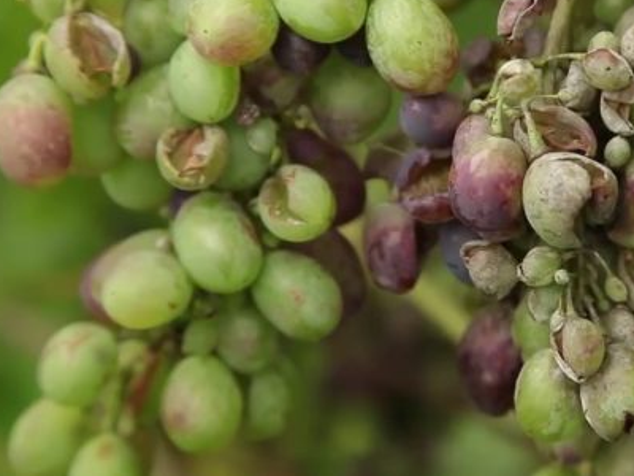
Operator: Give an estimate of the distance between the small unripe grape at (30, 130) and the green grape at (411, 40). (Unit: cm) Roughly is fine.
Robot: 7 centimetres
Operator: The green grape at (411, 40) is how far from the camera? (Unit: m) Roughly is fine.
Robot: 0.44 metres
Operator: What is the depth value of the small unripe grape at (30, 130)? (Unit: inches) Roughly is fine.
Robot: 18 inches
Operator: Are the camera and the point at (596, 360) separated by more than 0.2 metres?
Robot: yep
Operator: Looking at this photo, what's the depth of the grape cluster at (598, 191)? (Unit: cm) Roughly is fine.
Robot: 42 centimetres
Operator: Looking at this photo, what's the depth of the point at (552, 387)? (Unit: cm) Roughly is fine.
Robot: 43 centimetres
